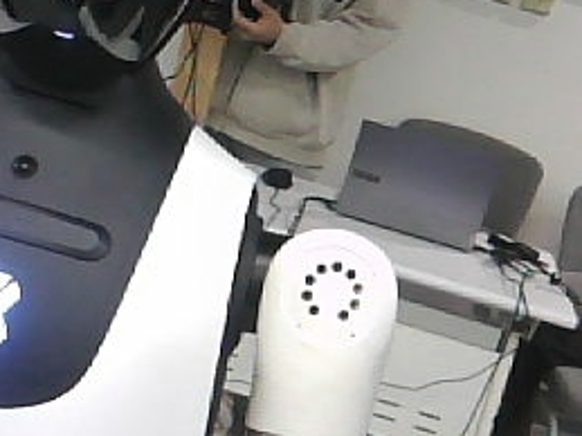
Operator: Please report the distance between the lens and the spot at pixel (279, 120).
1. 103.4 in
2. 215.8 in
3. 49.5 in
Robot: 1. 103.4 in
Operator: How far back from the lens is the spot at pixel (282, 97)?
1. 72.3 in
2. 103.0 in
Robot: 2. 103.0 in
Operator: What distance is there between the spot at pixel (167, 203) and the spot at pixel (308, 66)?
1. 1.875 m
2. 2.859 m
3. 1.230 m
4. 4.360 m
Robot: 1. 1.875 m
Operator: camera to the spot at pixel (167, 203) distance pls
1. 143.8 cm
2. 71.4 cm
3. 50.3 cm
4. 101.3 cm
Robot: 2. 71.4 cm
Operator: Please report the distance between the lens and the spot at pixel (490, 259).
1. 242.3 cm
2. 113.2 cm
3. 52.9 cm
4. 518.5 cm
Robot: 1. 242.3 cm
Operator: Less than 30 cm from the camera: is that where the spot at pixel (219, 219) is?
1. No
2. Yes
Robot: 1. No
